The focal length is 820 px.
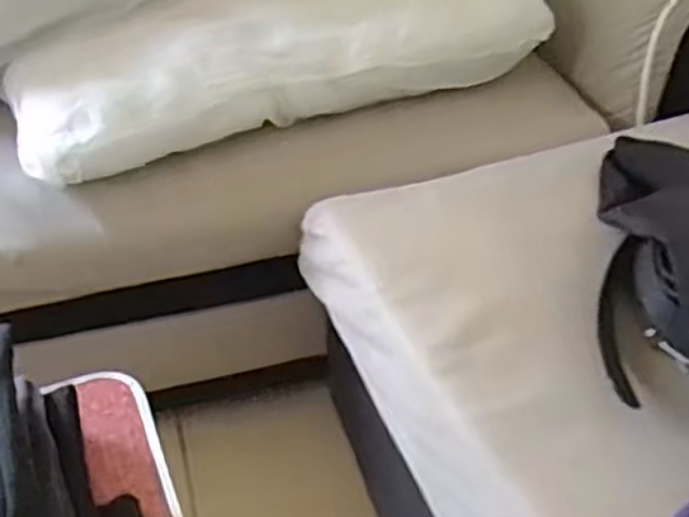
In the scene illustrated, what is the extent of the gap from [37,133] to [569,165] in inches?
21.48

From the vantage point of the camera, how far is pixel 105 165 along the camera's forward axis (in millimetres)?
845

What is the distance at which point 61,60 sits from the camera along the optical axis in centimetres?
89.3

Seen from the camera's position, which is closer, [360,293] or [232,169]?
[360,293]

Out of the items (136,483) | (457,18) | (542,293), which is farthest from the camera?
(457,18)

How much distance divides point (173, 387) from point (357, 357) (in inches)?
12.94

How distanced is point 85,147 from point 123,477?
1.480ft

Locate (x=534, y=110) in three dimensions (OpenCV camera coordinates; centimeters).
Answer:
(23.2, -18.0, 100.0)

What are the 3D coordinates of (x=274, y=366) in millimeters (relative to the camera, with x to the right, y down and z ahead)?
(-91, 141, 1074)

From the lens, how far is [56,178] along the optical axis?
0.833m

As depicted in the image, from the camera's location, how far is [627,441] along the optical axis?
0.587 m

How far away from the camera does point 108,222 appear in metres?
0.883

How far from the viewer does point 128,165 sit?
0.855 meters

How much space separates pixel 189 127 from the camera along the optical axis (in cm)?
87.7

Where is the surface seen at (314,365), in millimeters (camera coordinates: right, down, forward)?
(-39, 139, 1072)

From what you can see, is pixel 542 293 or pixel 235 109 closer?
pixel 542 293

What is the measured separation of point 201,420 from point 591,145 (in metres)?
0.567

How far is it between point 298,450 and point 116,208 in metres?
0.371

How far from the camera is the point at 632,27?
0.960 m

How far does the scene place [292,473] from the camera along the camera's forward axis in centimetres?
100.1

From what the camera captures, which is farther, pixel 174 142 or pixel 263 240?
pixel 263 240

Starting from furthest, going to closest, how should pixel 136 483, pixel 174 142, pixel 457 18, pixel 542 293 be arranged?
pixel 457 18 → pixel 174 142 → pixel 542 293 → pixel 136 483

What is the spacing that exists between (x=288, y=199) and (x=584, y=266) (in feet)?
1.245
